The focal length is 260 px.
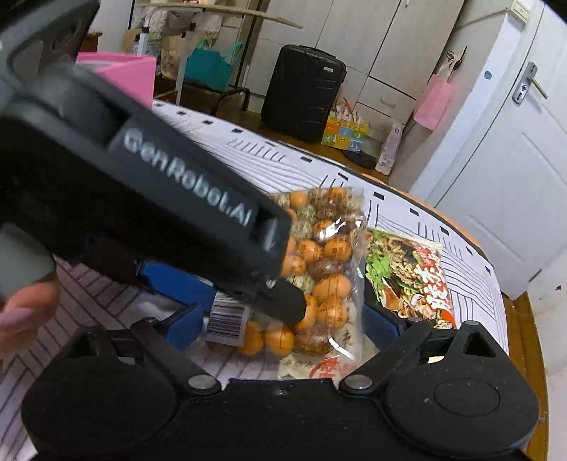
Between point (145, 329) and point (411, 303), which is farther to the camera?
point (411, 303)

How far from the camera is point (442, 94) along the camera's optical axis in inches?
34.97

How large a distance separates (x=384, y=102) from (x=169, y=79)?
130.0cm

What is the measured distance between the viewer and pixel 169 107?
0.390m

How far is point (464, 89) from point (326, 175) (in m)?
0.989

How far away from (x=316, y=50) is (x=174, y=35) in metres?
0.813

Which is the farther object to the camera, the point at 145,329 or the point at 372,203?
the point at 372,203

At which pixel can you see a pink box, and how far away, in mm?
(124, 76), 189 mm

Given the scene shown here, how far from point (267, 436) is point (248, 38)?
1591mm

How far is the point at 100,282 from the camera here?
15.6cm

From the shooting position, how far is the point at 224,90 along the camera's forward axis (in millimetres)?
1374

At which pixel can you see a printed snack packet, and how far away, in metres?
(411, 280), 0.175 metres

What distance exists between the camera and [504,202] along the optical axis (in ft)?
2.911

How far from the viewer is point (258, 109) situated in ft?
5.125

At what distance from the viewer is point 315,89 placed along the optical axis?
48.37 inches

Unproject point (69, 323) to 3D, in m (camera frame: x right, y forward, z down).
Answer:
(-0.137, 0.128, 0.050)

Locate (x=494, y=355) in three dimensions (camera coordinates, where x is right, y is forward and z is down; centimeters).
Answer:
(6.8, 5.8, 3.4)

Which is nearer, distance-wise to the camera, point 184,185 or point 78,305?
point 184,185

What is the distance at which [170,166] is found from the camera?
63 millimetres
